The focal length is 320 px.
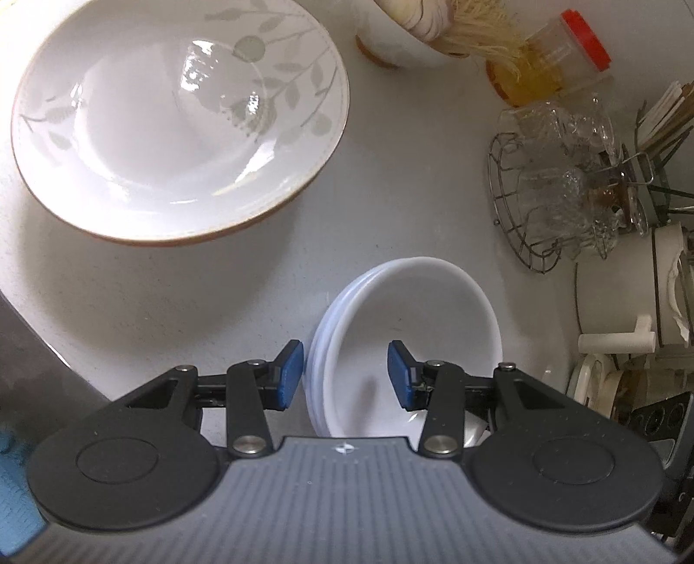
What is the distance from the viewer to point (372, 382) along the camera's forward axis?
0.186m

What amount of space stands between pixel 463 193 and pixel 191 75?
235 mm

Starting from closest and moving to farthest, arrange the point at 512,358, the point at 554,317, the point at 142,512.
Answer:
the point at 142,512 → the point at 512,358 → the point at 554,317

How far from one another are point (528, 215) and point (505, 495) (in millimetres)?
298

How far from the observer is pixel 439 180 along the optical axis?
261 millimetres

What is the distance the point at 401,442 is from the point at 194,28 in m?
0.230

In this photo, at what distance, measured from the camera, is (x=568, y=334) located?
14.01 inches

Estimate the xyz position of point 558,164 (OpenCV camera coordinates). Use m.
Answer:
(0.183, -0.095, 0.230)

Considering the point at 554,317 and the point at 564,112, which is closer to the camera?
the point at 564,112

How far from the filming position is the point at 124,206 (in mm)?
131

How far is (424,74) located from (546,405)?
0.310 meters

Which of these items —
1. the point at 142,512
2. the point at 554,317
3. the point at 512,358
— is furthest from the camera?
the point at 554,317

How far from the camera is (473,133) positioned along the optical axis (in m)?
0.298

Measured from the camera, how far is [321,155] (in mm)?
148

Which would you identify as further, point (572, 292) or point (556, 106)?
point (572, 292)

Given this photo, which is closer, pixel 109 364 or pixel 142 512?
pixel 142 512

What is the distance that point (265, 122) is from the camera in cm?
16.2

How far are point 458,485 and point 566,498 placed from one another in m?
0.021

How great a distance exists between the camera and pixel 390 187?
0.765 ft

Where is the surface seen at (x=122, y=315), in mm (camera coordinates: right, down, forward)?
(-117, 22, 140)

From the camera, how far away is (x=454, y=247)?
0.259 m

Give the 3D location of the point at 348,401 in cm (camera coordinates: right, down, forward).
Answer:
(0.1, 7.2, 17.6)

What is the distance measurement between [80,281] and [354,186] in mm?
181
